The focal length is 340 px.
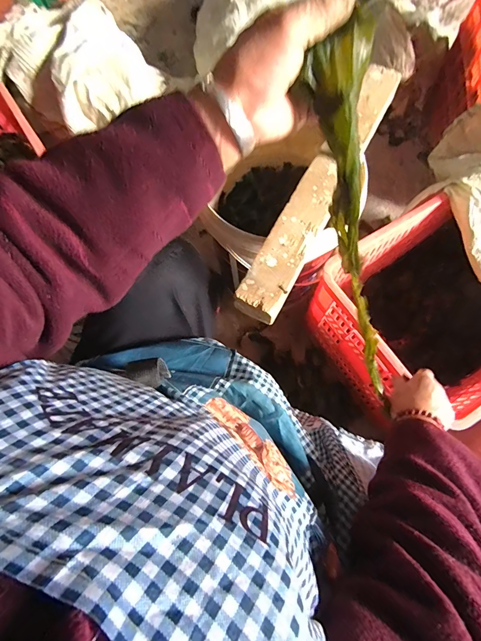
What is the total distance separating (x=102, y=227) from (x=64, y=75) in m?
0.94

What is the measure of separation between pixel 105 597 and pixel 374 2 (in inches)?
57.93

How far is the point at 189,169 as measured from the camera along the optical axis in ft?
0.82

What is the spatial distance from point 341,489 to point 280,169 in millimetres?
666

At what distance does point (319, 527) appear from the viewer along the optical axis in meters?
0.27

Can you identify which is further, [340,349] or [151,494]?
[340,349]

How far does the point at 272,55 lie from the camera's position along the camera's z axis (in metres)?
0.22

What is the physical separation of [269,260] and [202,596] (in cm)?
42.1

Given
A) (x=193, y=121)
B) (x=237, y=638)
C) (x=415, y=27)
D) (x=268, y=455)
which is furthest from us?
(x=415, y=27)

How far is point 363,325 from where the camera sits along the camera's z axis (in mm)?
439

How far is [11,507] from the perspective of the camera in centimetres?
11.1

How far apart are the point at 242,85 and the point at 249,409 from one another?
0.30 m

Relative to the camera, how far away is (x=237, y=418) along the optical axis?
12.18 inches

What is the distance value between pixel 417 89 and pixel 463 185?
62.1 cm

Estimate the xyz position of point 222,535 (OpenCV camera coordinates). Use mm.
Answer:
(-7, 81, 127)

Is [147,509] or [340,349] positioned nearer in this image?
[147,509]

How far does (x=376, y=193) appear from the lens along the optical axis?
103.0cm

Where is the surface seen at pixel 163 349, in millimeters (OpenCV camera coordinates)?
(-93, 35, 405)

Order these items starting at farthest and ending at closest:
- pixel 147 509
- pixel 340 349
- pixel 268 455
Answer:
pixel 340 349 > pixel 268 455 > pixel 147 509

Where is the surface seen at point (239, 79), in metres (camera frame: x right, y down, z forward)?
(-0.001, -0.159, 0.223)

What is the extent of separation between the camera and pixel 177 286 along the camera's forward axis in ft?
1.40

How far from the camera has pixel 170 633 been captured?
0.10m

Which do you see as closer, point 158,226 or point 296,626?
point 296,626
